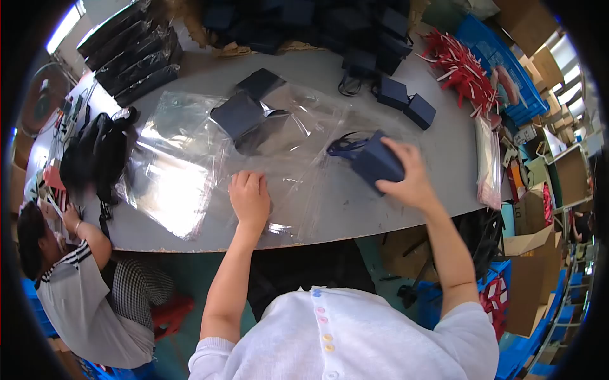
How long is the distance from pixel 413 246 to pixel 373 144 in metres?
0.563

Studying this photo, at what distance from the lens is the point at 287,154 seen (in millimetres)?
437

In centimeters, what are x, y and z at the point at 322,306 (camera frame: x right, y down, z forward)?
(1.4, 17.7, 27.4)

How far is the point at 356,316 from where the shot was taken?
0.226 meters

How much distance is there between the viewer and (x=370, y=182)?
0.371 m

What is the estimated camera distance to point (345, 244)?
54.3 cm

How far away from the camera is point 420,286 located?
1.047 meters

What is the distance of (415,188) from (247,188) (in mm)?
287

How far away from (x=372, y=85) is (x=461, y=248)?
52.5cm

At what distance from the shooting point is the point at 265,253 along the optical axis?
541 mm

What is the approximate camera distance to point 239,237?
334 millimetres

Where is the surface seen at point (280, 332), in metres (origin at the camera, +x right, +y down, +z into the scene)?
(-0.043, 0.181, 0.207)

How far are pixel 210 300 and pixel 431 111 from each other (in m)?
0.773

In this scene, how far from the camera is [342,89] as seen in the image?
51.1cm

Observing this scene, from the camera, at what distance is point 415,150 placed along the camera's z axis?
34.0 cm

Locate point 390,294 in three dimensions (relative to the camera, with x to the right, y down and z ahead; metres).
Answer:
(0.513, 0.659, 1.098)
